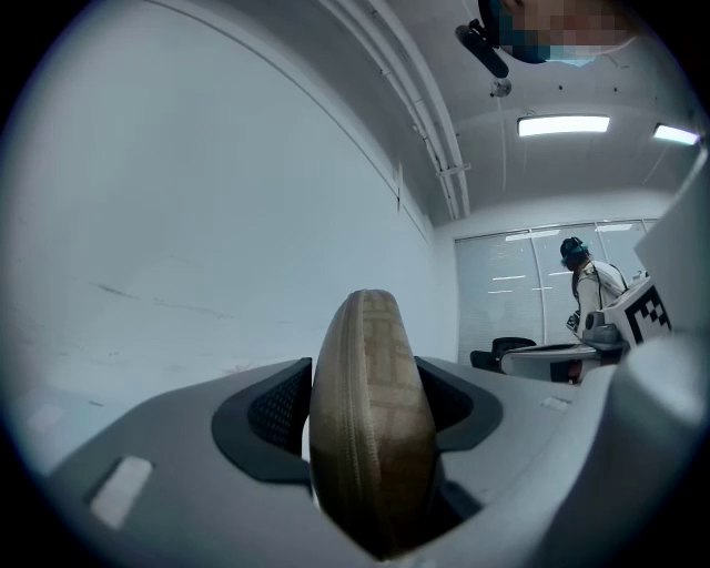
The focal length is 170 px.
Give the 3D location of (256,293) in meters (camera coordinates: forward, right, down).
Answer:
(0.424, -0.277, 0.031)

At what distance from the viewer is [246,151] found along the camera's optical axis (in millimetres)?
387

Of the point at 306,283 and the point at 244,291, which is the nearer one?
the point at 244,291

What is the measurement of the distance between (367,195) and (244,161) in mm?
680

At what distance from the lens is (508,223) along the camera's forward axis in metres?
1.712

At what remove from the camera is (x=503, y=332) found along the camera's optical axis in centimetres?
155.1

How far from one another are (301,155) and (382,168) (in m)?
0.760

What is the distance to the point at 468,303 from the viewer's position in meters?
1.859

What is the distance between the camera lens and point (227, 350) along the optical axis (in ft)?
1.133

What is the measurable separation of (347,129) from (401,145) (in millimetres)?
1200

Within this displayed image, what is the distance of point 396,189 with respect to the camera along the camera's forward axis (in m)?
1.276

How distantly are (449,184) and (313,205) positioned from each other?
1.791 metres

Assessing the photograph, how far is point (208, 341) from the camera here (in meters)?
0.311

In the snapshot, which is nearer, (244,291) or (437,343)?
(244,291)

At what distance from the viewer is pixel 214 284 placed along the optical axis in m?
0.337

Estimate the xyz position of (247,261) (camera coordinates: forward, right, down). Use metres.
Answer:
(0.409, -0.297, -0.057)

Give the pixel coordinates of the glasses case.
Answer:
[372,366]
